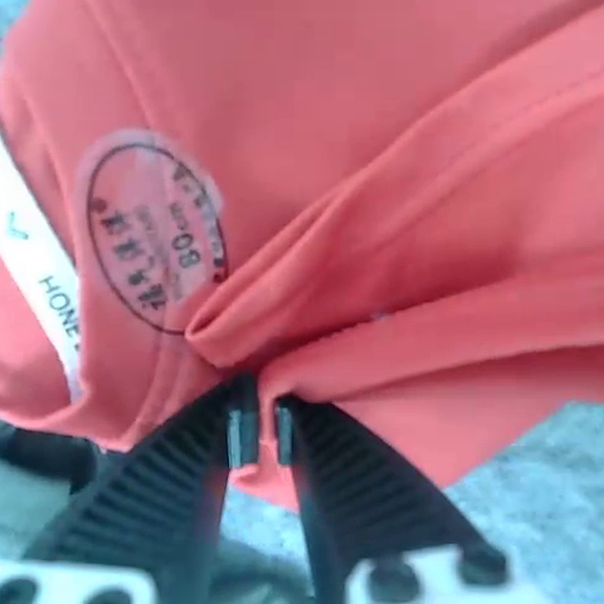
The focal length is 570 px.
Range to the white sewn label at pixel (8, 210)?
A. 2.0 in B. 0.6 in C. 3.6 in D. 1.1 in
C. 3.6 in
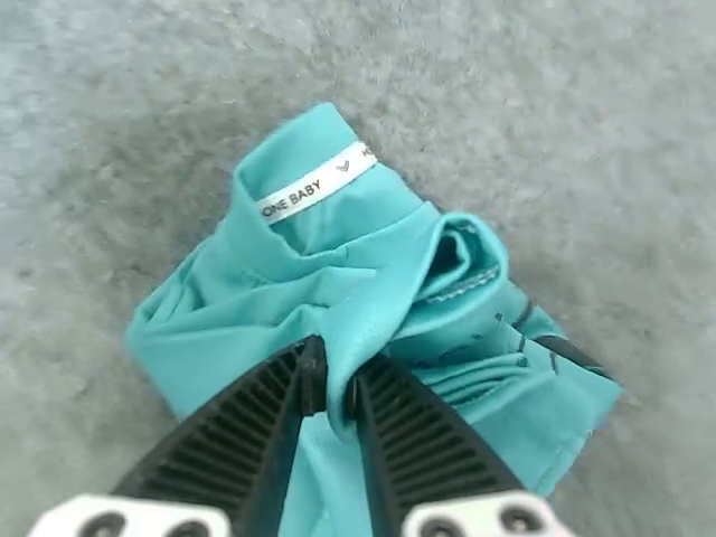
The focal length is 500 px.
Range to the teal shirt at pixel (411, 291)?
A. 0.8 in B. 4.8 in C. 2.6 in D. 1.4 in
B. 4.8 in
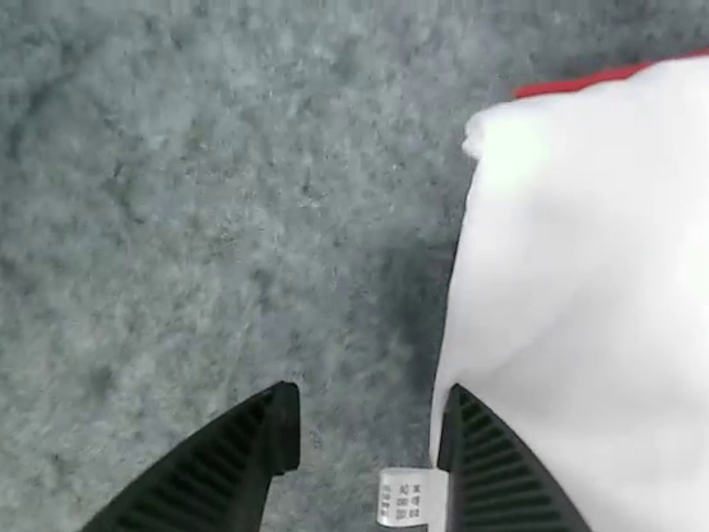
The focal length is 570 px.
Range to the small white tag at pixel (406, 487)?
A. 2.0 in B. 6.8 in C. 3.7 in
B. 6.8 in
